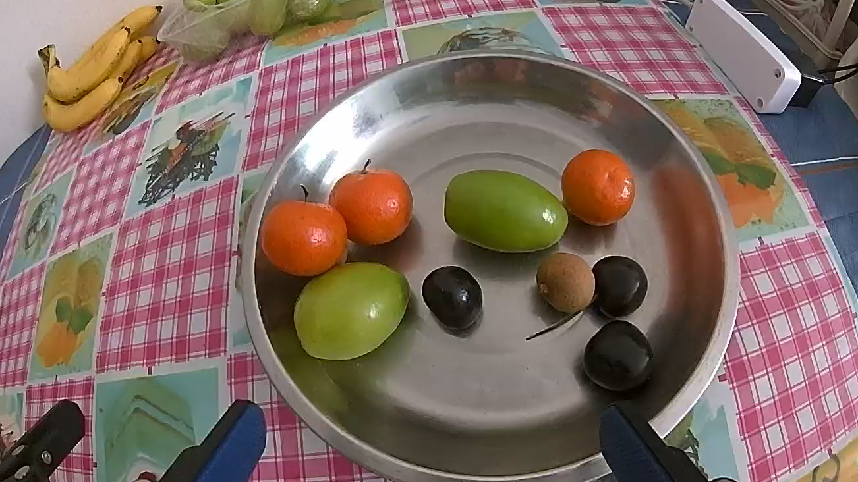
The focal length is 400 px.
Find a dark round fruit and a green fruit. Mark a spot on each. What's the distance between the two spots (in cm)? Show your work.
Dark round fruit: pixel (451, 292), depth: about 16.8 cm
Green fruit: pixel (495, 209), depth: about 17.1 cm
Offset across the image: about 4.1 cm
Depth offset = 17.1 - 16.8 = 0.3 cm
Distance = sqrt(offset across the image^2 + depth offset^2) = sqrt(4.1^2 + 0.3^2) = 4.1 cm
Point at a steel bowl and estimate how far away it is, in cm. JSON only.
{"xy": [488, 411], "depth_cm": 16.7}
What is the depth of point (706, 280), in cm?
15.3
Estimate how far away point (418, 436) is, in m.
0.155
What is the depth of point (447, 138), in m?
0.228
